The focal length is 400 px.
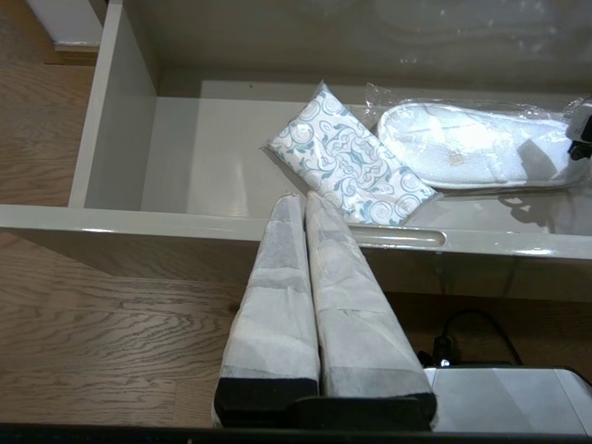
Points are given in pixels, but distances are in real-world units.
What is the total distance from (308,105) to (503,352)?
0.550 meters

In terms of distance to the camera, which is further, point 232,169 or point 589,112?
point 232,169

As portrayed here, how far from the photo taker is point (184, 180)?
0.541m

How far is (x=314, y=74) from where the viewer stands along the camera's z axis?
1.752 feet

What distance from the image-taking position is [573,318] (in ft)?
2.465

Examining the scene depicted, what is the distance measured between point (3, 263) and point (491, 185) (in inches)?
33.16

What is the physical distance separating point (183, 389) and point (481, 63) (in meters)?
0.687

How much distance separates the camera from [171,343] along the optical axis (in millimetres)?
755

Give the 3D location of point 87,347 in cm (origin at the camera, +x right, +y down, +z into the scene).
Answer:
(-38.7, 23.3, 74.0)

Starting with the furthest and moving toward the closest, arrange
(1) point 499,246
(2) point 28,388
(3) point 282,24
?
(2) point 28,388
(3) point 282,24
(1) point 499,246

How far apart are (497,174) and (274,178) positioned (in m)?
0.259

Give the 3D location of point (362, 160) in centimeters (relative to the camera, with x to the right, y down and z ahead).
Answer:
(7.7, -7.2, 48.6)

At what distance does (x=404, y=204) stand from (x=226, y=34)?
0.283m

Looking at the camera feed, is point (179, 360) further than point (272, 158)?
Yes

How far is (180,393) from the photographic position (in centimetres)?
73.5

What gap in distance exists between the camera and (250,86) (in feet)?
1.824

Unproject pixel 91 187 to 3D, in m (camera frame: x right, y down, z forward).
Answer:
(-0.222, -0.038, 0.437)

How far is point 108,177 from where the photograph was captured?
468 millimetres

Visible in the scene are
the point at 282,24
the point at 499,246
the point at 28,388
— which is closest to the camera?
the point at 499,246

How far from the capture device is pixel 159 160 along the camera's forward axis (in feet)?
1.807

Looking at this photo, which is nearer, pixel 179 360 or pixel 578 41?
pixel 578 41

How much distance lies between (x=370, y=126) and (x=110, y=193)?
32.5 cm

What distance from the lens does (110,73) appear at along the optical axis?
463 millimetres
